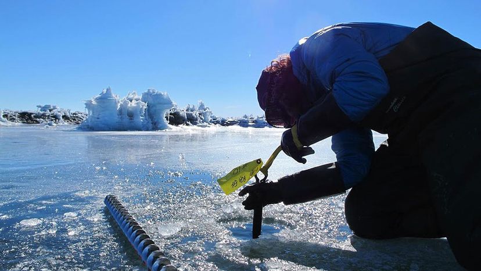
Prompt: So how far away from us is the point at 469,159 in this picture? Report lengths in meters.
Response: 1.11

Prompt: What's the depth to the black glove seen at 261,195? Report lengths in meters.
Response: 1.51

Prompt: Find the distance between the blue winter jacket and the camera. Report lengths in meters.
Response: 1.28

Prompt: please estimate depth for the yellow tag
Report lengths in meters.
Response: 1.55

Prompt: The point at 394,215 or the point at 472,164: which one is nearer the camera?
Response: point at 472,164

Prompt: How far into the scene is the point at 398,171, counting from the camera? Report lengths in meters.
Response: 1.49

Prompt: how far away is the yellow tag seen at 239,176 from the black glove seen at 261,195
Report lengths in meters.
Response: 0.11

